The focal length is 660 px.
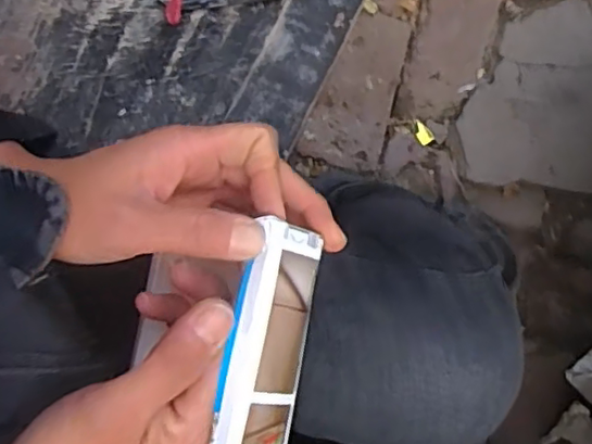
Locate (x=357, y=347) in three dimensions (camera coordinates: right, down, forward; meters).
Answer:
(0.034, 0.064, 0.362)

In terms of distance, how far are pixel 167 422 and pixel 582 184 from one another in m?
0.71

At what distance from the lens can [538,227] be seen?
33.13 inches

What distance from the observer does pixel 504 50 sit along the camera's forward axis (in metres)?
0.85

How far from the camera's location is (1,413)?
30.8 cm

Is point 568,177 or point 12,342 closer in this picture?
point 12,342

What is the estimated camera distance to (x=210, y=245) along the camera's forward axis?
29.0cm

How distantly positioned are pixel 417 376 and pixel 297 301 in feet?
0.30

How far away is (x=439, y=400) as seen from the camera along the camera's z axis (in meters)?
0.36

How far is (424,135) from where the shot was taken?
866 mm

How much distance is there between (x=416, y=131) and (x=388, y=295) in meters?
0.53

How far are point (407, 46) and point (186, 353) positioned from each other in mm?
686

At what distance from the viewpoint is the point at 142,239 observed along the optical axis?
28.8 centimetres

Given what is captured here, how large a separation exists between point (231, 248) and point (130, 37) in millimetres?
660

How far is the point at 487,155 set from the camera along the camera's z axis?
0.86 metres

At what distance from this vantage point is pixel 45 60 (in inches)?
34.11

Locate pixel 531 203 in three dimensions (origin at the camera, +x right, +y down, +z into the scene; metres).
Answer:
(0.306, -0.026, 0.845)

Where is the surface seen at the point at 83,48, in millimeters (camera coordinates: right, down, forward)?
(-282, -233, 869)

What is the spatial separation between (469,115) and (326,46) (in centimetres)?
21.4
